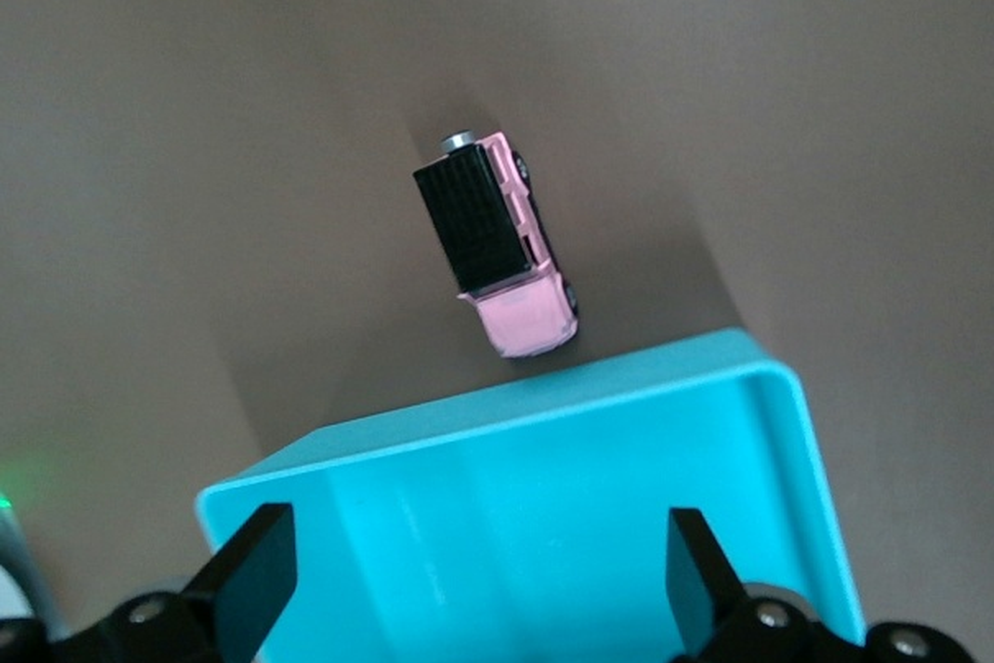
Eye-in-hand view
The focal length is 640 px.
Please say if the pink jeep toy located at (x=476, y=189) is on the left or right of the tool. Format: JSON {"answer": "left"}
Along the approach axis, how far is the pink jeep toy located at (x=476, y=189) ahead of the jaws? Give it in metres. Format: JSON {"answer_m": 0.183}
